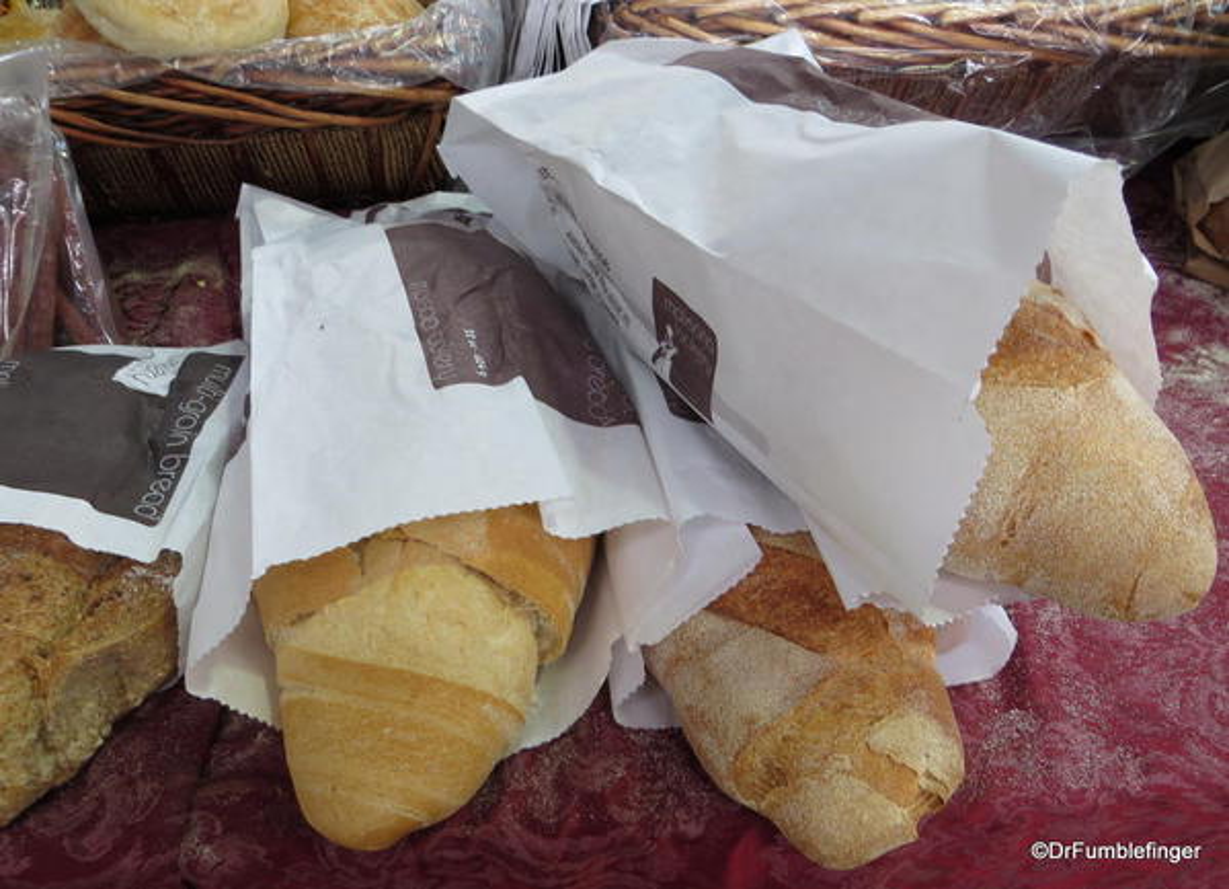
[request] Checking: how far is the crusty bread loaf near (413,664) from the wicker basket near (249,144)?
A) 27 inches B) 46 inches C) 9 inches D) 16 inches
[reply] D
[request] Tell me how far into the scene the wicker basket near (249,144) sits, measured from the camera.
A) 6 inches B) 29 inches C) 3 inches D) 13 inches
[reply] B
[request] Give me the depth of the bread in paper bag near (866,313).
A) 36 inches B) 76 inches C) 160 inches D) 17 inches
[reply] D
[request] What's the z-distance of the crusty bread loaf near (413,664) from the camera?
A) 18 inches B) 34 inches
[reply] A
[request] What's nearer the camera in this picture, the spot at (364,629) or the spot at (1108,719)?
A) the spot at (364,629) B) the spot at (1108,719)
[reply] A
